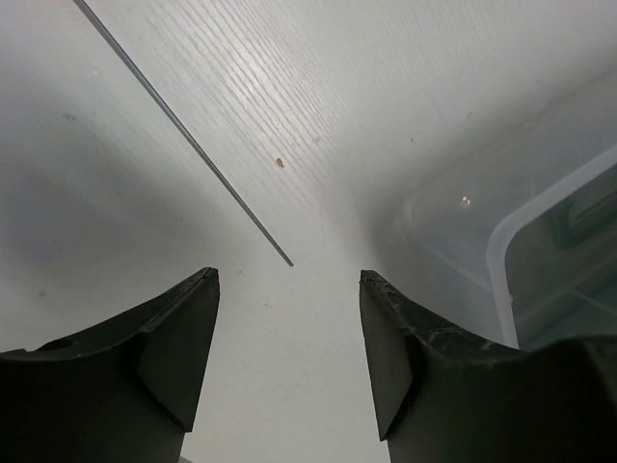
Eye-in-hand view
From the viewpoint of this photo, the spot at (285,296) is 0.282 m away.
From the viewpoint of this photo, the spot at (362,383) is 0.337 m away.
From the viewpoint of this photo, the spot at (301,417) is 0.327 m away.
